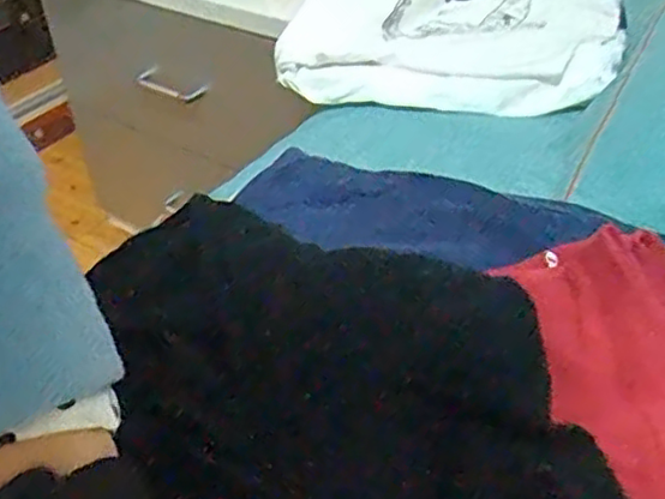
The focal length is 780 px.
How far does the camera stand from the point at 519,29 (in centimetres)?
77.2

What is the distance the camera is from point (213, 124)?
1042 mm

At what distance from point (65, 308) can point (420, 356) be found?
0.496ft

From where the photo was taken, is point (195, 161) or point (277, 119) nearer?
point (277, 119)

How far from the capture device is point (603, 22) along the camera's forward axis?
76.4 cm

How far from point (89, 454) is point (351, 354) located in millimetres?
137

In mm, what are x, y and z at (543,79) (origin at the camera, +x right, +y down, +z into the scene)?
(184, -149, 682)

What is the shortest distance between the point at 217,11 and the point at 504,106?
1.226 ft

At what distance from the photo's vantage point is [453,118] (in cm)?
68.2

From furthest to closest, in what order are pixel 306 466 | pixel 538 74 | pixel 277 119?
pixel 277 119 > pixel 538 74 > pixel 306 466

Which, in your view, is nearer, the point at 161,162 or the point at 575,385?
the point at 575,385

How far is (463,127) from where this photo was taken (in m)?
0.677

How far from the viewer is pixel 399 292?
0.368 m

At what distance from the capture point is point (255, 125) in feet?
3.275

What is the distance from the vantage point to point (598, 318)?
36.4 cm

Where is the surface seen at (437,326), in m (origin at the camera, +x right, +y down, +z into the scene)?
(0.046, 0.034, 0.345)

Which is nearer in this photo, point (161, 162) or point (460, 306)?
point (460, 306)

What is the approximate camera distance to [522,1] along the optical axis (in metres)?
0.830

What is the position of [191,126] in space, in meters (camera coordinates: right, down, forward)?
(-0.197, -0.172, 1.070)

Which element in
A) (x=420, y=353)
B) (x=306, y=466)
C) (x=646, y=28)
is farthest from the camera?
(x=646, y=28)

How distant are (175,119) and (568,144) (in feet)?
2.053

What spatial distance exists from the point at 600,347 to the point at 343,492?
0.139 metres

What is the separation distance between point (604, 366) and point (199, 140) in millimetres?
814
